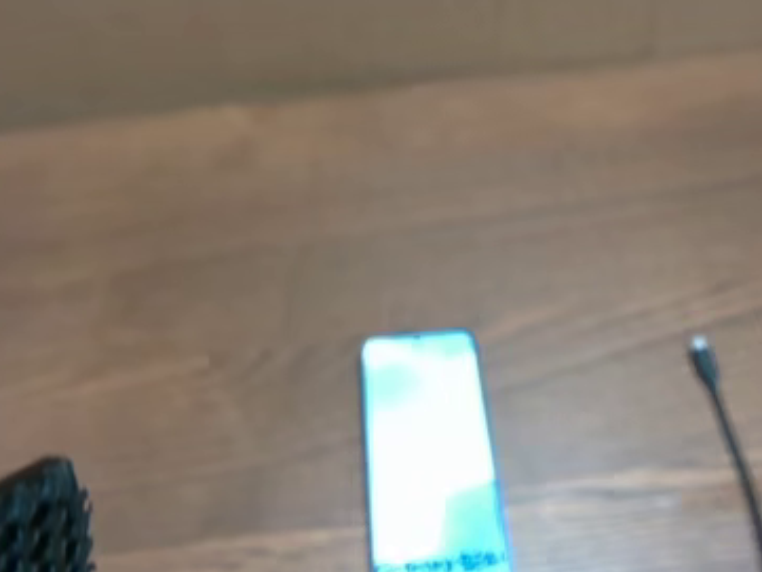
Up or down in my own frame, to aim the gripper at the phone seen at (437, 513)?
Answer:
It's down in the gripper's frame.
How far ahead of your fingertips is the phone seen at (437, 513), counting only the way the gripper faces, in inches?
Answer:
The phone seen at (437, 513) is 8.4 in ahead.
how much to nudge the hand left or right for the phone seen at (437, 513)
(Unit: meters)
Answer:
0.014 m to the right, approximately.
